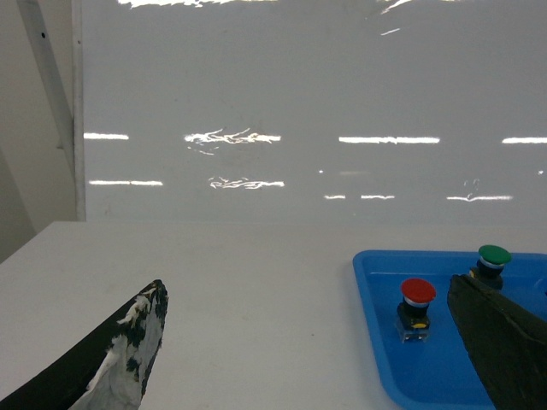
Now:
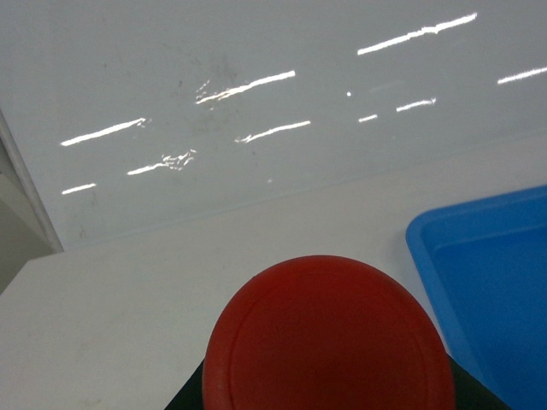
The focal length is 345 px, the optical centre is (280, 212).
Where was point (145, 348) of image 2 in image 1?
hidden
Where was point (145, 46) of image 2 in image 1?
[209, 97]
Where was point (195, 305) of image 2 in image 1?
[201, 277]
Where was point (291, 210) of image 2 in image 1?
[278, 234]
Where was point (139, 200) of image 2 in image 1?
[164, 199]
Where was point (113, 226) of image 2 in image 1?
[135, 213]
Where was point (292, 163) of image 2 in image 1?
[286, 203]
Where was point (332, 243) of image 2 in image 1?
[303, 259]
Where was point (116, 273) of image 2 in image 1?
[136, 246]
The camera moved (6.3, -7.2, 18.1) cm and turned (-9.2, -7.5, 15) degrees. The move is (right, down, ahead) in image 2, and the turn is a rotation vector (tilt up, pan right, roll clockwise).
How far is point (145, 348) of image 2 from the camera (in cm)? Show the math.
In image 1: hidden, so can't triangulate
Depth ≈ 36.5 cm
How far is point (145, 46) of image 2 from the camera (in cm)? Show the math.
In image 1: (209, 97)
Lens distortion: small
Corrected for the turn = (209, 97) rotated by (9.2, 7.5, -15) degrees = (216, 54)
Shift in x = 216 − 145 = 71 px
Pixels from centre = 216 − 280 = -64 px
Depth = (focal length × move right − pixels from centre × move ahead) / shift = (345 × 6.3 − (-64) × 18.1) / 71 = (2173.5 − (-1158.4)) / 71 = 3331.9 / 71 = 46.9 cm
